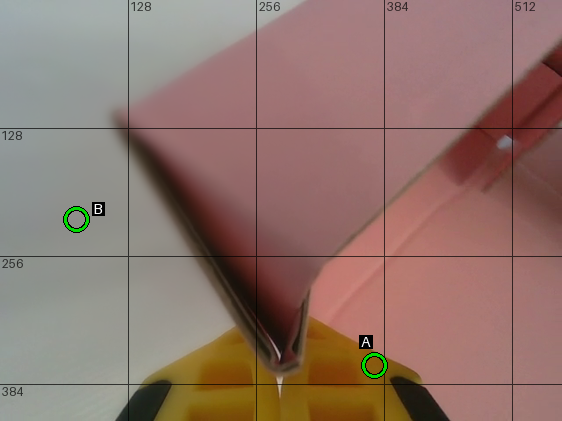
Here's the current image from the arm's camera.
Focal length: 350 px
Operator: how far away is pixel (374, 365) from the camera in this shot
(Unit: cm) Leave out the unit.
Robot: 6.7
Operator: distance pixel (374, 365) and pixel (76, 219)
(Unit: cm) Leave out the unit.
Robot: 24.9
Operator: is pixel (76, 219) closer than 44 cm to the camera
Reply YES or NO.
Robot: YES.
